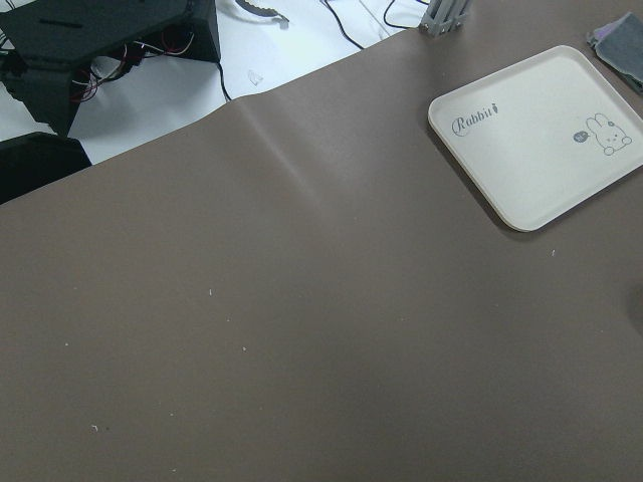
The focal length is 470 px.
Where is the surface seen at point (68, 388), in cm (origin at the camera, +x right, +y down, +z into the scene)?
(-24.4, 13.9, 44.9)

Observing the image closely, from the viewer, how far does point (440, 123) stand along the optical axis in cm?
63.7

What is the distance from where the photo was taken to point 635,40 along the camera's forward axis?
758 mm

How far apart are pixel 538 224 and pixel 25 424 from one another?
23.91 inches

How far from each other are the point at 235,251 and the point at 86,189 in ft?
0.596

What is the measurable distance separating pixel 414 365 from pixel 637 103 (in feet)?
1.840

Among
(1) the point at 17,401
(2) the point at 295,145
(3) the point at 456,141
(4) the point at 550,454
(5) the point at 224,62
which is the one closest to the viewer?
(1) the point at 17,401

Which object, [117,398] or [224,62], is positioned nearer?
[117,398]

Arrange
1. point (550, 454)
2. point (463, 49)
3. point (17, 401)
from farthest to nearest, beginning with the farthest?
point (463, 49) → point (550, 454) → point (17, 401)

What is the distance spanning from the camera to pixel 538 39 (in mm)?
735

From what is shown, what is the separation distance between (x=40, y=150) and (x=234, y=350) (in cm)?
30.4

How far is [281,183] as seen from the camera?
0.568 metres

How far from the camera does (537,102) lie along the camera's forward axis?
68.2 cm

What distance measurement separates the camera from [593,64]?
73.5cm

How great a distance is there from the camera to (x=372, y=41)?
0.820 metres

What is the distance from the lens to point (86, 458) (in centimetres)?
42.9

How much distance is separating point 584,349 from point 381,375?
249 millimetres

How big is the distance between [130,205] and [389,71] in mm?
394

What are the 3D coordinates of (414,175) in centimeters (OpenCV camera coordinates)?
(11.9, -8.8, 60.3)

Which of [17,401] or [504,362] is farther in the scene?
[504,362]

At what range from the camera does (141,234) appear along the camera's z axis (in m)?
0.517

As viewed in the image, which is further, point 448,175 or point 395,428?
point 448,175

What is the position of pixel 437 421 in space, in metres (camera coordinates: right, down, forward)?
(0.121, 0.186, 0.490)
